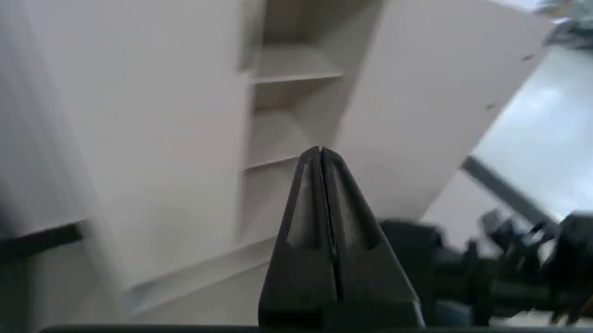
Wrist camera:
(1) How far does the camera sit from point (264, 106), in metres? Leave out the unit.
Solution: 0.82
